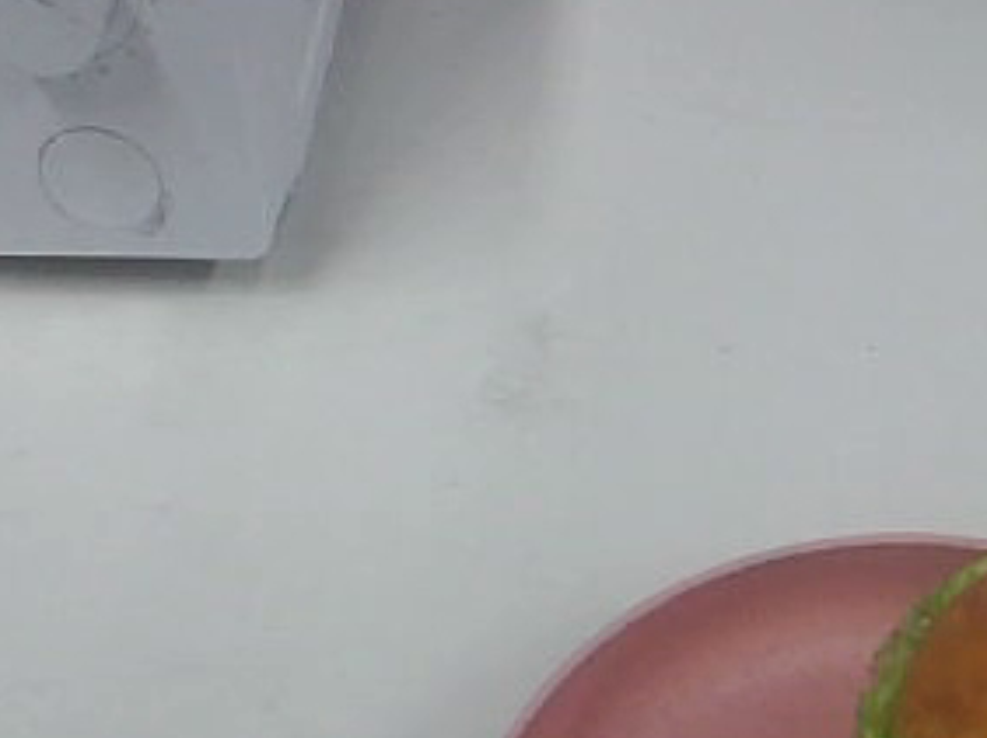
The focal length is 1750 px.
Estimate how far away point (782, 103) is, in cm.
58.3
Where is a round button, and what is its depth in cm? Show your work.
Location: (103, 180)
Opposite edges: (41, 166), (161, 190)
Size in the image = √((161 - 41)² + (190 - 166)²) = 122 px
True size ≈ 3.4 cm
Depth = focal length × true size / size in the image = 1750 × 3.4 / 122 = 48.8 cm
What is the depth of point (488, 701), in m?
0.43
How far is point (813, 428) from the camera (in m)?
0.49
